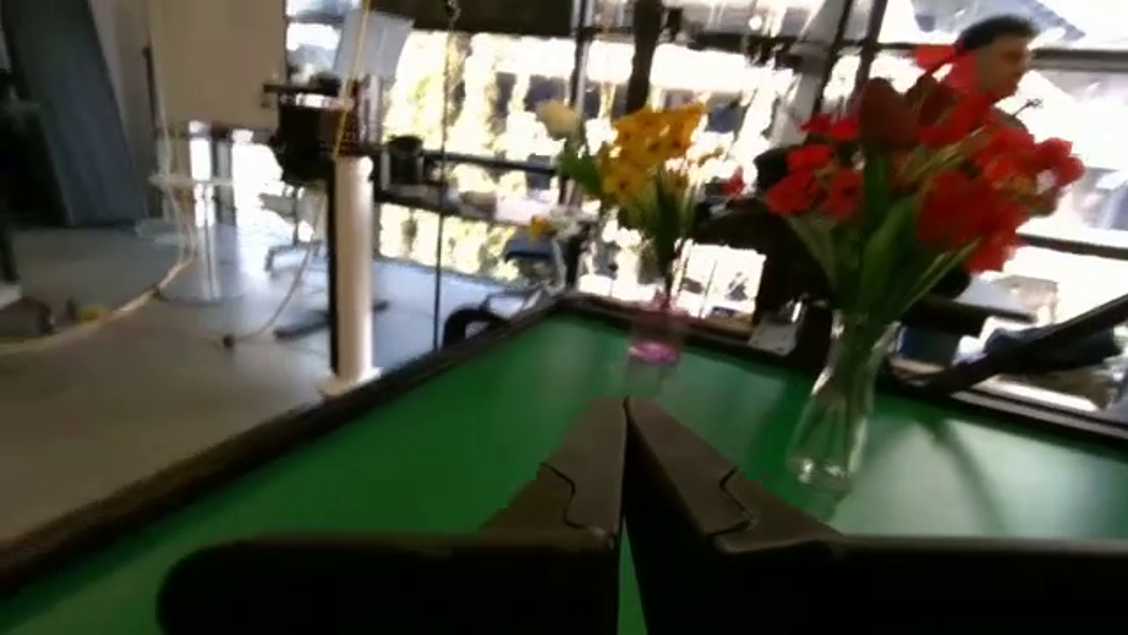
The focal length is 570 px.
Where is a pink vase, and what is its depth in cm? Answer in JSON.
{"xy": [660, 328], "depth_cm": 69.0}
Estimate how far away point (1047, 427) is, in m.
0.629
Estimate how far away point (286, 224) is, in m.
4.000
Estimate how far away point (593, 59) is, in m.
3.349
